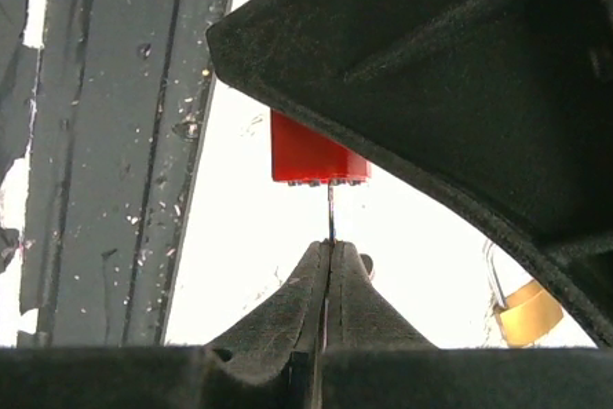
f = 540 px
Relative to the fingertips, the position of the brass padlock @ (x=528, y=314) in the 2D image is lower.
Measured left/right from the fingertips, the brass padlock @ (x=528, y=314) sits 0.149 m to the right.
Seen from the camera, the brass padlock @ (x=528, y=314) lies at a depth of 0.445 m.
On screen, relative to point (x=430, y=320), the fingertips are higher.
